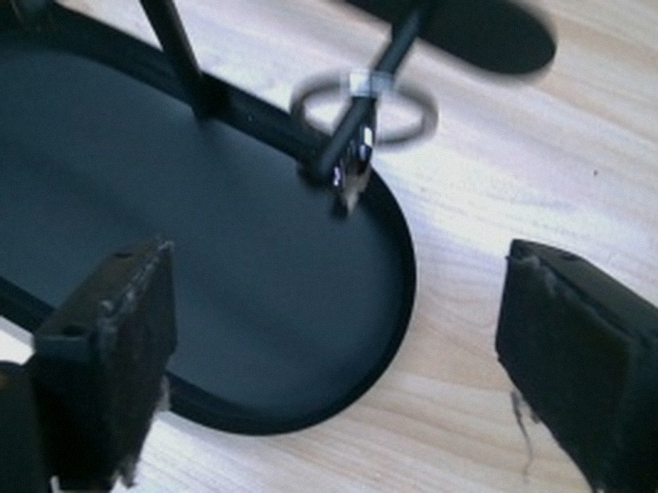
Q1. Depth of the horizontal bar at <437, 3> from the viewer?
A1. ~102 mm

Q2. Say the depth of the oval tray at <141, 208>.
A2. ~286 mm

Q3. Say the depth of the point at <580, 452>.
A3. ~79 mm

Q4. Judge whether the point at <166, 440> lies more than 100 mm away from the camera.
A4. yes

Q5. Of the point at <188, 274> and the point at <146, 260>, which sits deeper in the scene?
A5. the point at <188, 274>

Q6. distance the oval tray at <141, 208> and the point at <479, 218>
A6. ~183 mm

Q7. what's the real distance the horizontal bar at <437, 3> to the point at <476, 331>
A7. ~213 mm

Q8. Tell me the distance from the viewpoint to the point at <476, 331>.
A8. ~287 mm

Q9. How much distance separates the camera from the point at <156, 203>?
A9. ~286 mm

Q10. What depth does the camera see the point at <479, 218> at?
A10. ~296 mm

